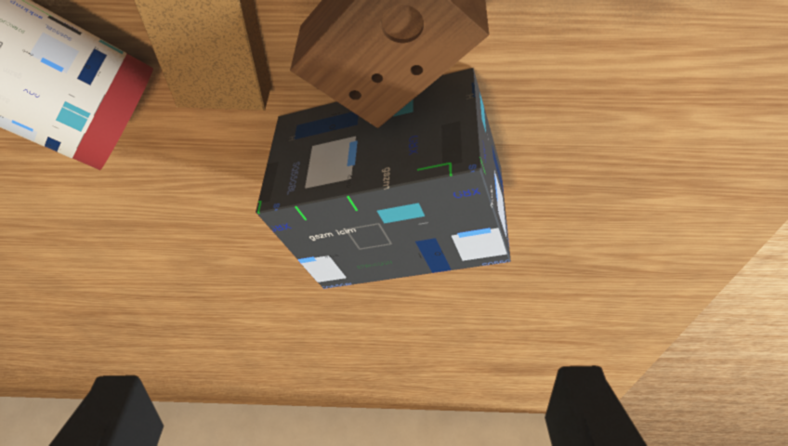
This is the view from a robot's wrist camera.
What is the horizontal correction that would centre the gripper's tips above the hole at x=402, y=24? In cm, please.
roughly 3 centimeters
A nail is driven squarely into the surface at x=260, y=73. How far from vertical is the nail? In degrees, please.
roughly 88°
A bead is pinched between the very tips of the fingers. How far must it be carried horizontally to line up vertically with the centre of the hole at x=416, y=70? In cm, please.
roughly 6 centimeters
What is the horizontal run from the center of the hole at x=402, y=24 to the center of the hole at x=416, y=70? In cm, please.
roughly 3 centimeters
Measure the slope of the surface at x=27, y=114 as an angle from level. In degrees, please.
roughly 13°
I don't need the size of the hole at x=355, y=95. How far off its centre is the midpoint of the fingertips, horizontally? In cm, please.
roughly 7 centimeters
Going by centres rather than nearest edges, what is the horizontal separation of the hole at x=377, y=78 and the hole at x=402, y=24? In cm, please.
roughly 3 centimeters
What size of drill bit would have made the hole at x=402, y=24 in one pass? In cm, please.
roughly 2 centimeters
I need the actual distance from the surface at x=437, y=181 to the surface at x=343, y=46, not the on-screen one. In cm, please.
roughly 8 centimeters
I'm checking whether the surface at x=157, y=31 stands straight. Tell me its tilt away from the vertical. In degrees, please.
roughly 90°
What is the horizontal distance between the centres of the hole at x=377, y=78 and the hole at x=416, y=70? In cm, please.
roughly 2 centimeters
